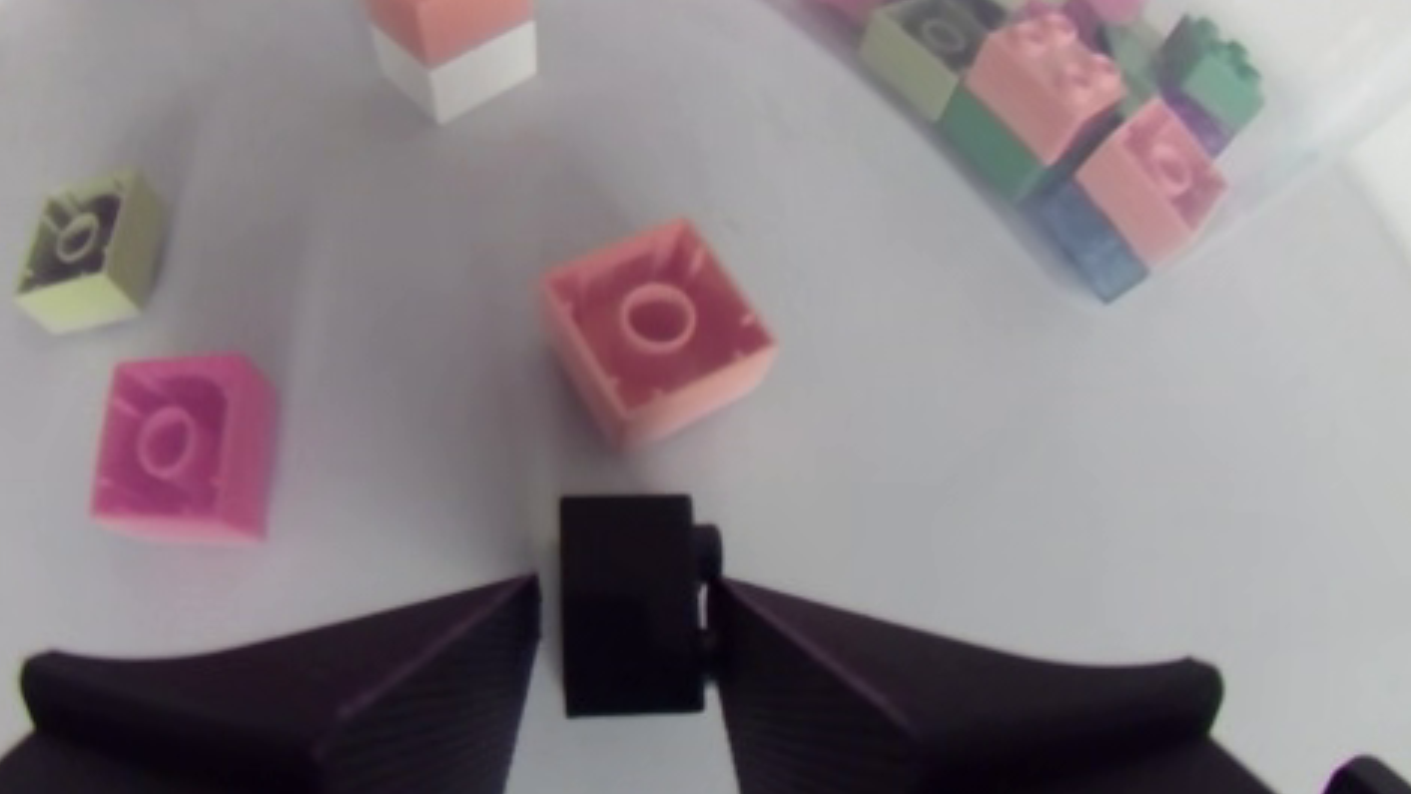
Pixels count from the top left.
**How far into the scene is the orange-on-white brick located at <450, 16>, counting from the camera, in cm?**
13.2 centimeters

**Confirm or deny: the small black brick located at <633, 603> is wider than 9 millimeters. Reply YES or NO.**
YES

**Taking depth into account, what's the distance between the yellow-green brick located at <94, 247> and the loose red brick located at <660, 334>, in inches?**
5.1 inches

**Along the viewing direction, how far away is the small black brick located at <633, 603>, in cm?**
9.7 centimeters

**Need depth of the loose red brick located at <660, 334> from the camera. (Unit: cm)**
12.2 centimeters

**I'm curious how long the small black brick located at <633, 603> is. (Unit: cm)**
3.3 centimeters

